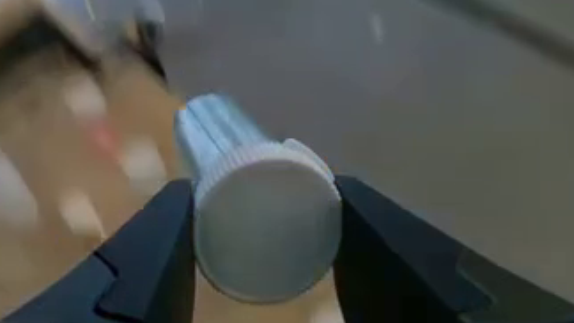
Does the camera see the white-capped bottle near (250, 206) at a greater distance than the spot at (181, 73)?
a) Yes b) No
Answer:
b
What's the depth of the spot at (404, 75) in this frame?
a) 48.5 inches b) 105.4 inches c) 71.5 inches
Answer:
c
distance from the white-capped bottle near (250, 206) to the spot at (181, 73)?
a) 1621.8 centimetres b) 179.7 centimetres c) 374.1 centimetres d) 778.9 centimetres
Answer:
b
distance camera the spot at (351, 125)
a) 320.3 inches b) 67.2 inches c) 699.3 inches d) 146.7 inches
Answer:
b
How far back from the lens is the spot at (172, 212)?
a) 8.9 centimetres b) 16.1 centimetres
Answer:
a
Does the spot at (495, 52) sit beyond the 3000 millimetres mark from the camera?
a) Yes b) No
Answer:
b
